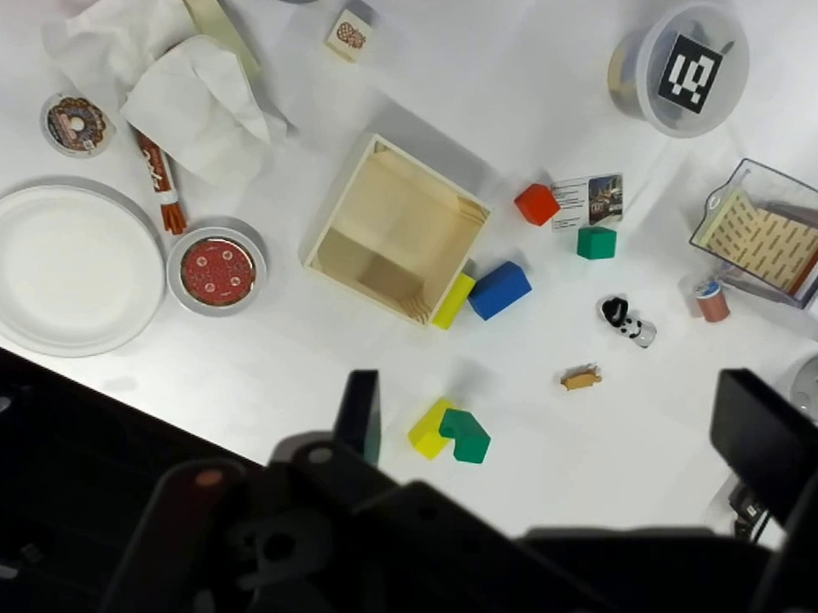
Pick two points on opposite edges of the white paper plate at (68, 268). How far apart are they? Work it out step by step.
Actual size: about 15.6 cm
Edge pixels: (68, 178), (68, 357)
Apparent size = 357 - 178 = 179 px
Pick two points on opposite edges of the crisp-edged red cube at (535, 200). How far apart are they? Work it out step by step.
Actual size: about 4.2 cm
Edge pixels: (525, 187), (550, 219)
Apparent size = sqrt((550 - 525)^2 + (219 - 187)^2) = 41 px
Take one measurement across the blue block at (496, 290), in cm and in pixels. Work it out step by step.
Actual size: about 6.3 cm
Edge pixels: (472, 307), (523, 272)
Apparent size = sqrt((523 - 472)^2 + (307 - 272)^2) = 62 px
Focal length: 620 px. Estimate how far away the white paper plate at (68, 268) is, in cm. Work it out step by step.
Depth = focal length * actual size / apparent size = 620 * 15.6 / 179 = 54.0 cm
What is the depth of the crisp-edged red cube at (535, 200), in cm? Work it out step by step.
Depth = focal length * actual size / apparent size = 620 * 4.2 / 41 = 63.5 cm
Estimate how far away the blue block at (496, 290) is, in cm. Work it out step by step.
Depth = focal length * actual size / apparent size = 620 * 6.3 / 62 = 63.0 cm
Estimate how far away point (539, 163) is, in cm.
63.8
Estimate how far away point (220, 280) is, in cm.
57.9
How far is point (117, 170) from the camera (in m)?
0.532
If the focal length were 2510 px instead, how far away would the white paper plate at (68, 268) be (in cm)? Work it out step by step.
Depth = focal length * actual size / apparent size = 2510 * 15.6 / 179 = 218.7 cm
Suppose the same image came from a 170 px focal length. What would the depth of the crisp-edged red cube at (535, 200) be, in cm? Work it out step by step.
Depth = focal length * actual size / apparent size = 170 * 4.2 / 41 = 17.4 cm
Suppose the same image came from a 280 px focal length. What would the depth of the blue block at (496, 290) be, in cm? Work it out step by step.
Depth = focal length * actual size / apparent size = 280 * 6.3 / 62 = 28.5 cm
